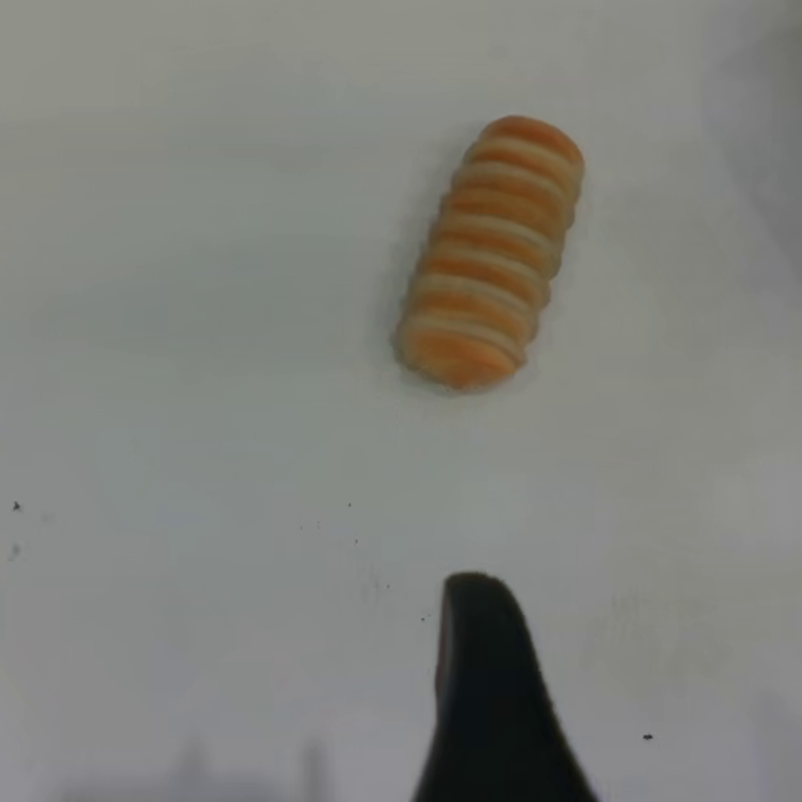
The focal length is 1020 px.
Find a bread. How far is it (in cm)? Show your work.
Location: (495, 249)
Endpoints: (431, 229), (553, 275)
Span in the image = √((553 - 431)² + (275 - 229)²) = 130 px
Physical span ≈ 6.3 cm
Distance = focal length × physical span / span in the image = 1020 × 6.3 / 130 = 49.4 cm
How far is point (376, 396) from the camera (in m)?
0.502
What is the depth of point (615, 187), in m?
0.546
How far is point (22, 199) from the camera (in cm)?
53.1
